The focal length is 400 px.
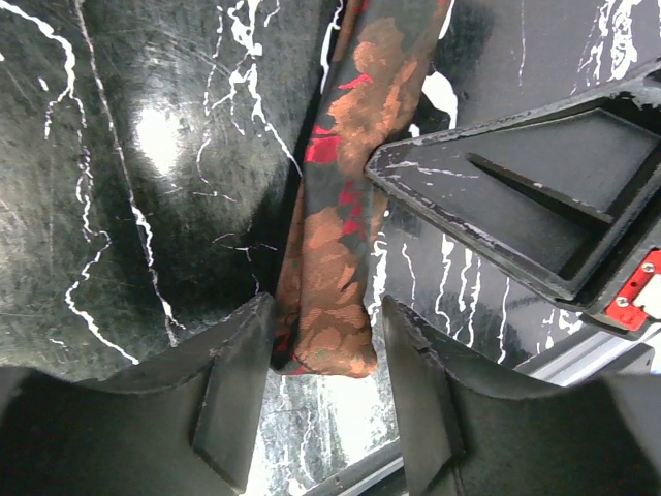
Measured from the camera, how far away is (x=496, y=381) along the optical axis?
0.239 ft

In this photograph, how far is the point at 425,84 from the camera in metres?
0.160

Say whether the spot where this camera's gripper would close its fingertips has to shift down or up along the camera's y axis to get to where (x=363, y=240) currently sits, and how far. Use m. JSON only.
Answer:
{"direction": "up", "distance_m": 0.024}

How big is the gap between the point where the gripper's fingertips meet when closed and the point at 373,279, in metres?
0.034

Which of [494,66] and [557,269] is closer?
[557,269]

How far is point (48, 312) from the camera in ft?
0.385

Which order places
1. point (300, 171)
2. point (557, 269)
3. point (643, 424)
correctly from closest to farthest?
point (643, 424) < point (557, 269) < point (300, 171)

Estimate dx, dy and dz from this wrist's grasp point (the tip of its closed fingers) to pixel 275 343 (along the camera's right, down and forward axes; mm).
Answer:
(-19, 15, 1)

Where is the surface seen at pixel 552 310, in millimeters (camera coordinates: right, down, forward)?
(144, 38, 261)

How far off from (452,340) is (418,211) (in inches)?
2.23

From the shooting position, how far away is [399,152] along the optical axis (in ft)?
0.473

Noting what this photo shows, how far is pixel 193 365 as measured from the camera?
8.1 centimetres

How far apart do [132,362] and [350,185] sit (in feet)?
0.314

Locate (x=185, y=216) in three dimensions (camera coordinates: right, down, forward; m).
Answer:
(-0.047, -0.011, 0.129)

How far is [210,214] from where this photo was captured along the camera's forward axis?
0.436 ft

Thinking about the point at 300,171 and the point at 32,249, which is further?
the point at 300,171

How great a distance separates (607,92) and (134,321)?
0.162 meters

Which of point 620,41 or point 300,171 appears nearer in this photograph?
point 300,171

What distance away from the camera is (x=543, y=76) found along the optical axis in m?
0.193

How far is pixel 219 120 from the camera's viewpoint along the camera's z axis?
0.126 meters

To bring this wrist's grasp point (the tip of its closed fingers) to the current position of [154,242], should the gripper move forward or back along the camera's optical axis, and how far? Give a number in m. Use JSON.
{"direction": "back", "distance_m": 0.023}

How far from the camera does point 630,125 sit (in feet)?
0.395

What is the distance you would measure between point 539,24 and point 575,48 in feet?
0.104

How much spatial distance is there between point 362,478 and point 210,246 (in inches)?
6.61

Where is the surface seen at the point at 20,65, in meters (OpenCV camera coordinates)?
(-0.077, -0.046, 0.099)

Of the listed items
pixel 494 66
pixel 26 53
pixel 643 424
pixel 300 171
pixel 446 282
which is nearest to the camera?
pixel 643 424

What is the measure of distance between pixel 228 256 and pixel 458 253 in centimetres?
11.4
